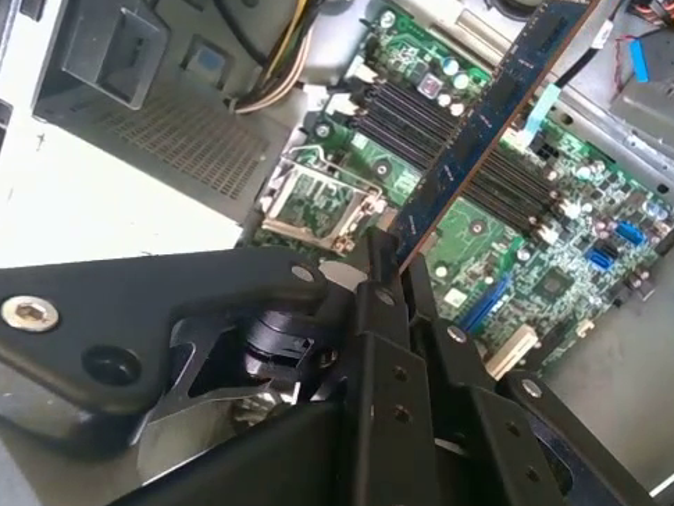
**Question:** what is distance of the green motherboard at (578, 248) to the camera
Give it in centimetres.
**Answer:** 36.1 cm

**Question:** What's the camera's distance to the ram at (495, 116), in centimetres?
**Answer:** 13.6 cm

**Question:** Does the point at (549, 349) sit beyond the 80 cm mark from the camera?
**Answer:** no

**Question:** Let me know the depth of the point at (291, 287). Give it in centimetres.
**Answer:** 10.6 cm

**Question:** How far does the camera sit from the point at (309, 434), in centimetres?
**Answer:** 7.9 cm

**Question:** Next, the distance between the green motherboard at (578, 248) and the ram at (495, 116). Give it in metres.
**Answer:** 0.259 m

